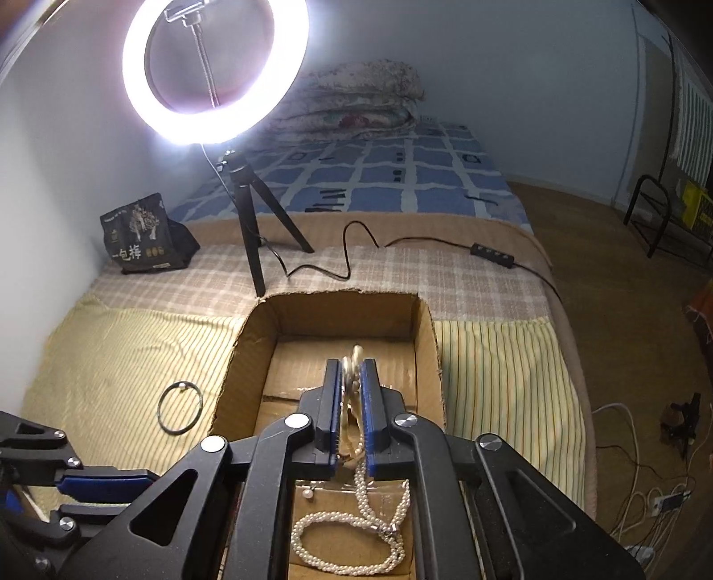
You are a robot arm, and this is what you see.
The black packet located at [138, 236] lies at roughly 16 inches from the camera.
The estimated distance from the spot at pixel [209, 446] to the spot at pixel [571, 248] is 51 inches.
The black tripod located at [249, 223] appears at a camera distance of 13 inches.
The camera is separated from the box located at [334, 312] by 11 inches.
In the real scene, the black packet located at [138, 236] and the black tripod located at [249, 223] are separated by 12 inches, point to point.
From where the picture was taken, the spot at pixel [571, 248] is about 35 inches away.
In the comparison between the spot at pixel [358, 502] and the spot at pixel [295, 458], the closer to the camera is the spot at pixel [295, 458].
